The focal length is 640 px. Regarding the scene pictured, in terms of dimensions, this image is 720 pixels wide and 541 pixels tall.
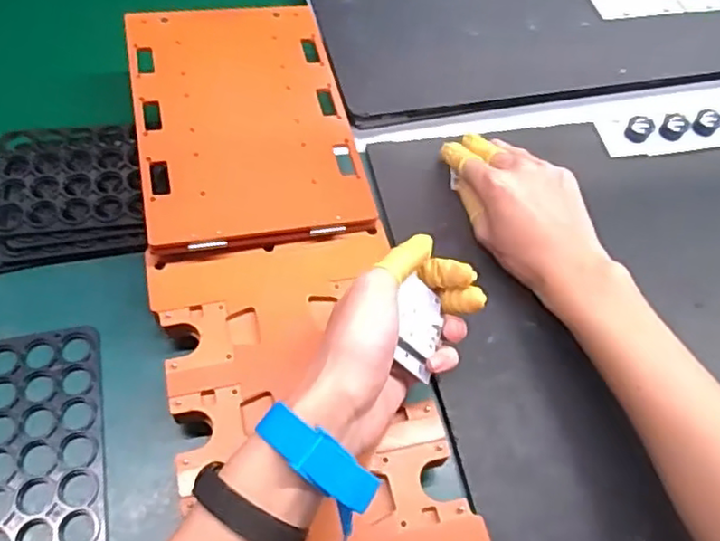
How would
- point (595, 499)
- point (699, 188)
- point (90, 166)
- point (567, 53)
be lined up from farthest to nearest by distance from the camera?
1. point (567, 53)
2. point (699, 188)
3. point (90, 166)
4. point (595, 499)

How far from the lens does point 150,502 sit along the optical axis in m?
0.385

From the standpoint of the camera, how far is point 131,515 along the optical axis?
37.9cm

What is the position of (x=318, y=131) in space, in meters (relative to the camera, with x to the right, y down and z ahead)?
(-0.033, -0.108, 0.484)

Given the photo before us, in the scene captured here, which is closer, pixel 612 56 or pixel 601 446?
pixel 601 446

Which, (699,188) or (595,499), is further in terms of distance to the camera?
(699,188)

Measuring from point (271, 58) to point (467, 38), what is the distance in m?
0.206

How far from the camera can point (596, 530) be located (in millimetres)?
407

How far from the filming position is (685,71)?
0.631 metres

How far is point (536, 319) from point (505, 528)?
5.79 inches

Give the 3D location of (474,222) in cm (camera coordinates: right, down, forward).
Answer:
(8.6, -3.8, 49.2)

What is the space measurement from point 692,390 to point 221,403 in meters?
0.274

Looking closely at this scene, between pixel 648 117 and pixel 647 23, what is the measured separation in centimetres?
13.6

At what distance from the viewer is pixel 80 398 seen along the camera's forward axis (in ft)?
1.339

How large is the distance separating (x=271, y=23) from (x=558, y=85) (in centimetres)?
26.9

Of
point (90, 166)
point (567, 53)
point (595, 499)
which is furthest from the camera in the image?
point (567, 53)

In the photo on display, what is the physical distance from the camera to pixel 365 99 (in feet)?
1.836

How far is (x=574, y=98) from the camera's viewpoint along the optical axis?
0.599 m

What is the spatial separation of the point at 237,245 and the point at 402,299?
0.126m

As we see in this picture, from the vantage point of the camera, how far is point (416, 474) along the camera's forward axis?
0.379 metres

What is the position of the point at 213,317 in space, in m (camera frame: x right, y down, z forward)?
(-0.098, 0.031, 0.417)

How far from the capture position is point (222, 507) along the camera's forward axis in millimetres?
303
